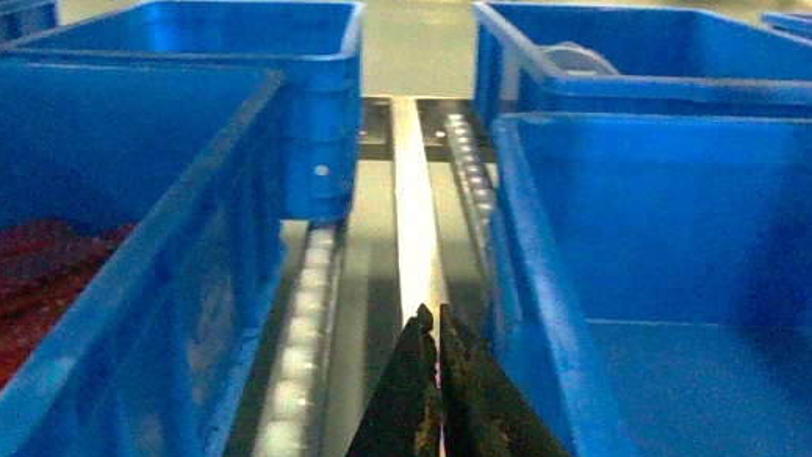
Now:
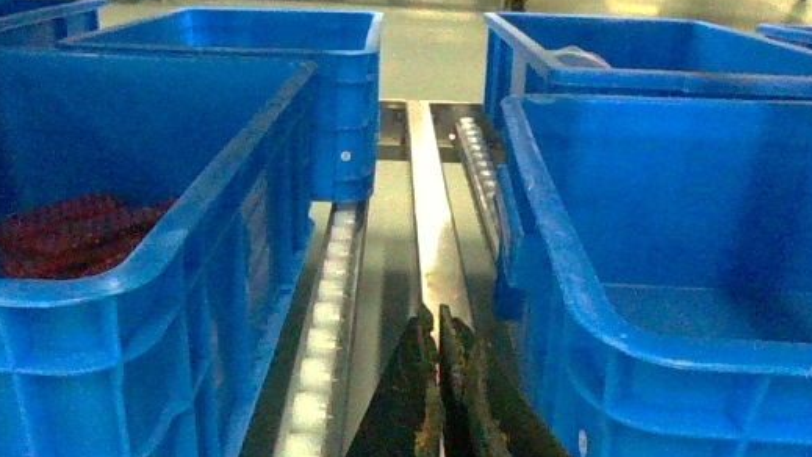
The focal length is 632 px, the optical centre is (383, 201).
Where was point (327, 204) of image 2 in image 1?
[302, 223]
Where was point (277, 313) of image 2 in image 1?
[239, 366]
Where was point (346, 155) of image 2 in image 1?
[322, 170]
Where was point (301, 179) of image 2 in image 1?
[267, 206]
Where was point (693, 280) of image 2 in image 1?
[704, 315]
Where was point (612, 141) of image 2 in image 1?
[617, 165]
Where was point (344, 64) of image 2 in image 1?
[318, 71]
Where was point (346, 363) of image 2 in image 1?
[317, 425]
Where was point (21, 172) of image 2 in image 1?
out of view
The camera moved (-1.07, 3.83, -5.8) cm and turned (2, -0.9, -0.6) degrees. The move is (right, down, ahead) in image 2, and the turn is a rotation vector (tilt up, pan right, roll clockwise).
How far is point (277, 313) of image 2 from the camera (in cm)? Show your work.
In image 1: (239, 366)
Lens distortion: small
Without the rotation = (239, 366) rotated by (-2, 0.9, 0.6) degrees = (246, 388)
Parallax in y = 388 - 313 = 75 px
Pixels from centre = 388 - 201 = 187 px
Depth = (focal length × move down - pixels from centre × move ahead) / parallax = (632 × 3.83 - 187 × (-5.8)) / 75 = (2420.56 - (-1084.6)) / 75 = 3505.16 / 75 = 46.7 cm
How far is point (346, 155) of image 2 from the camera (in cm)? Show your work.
In image 1: (322, 170)
Lens distortion: small
Without the rotation = (322, 170) rotated by (-2, 0.9, 0.6) degrees = (332, 192)
Parallax in y = 192 - 155 = 37 px
Pixels from centre = 192 - 201 = -9 px
Depth = (focal length × move down - pixels from centre × move ahead) / parallax = (632 × 3.83 - (-9) × (-5.8)) / 37 = (2420.56 - 52.2) / 37 = 2368.36 / 37 = 64.0 cm
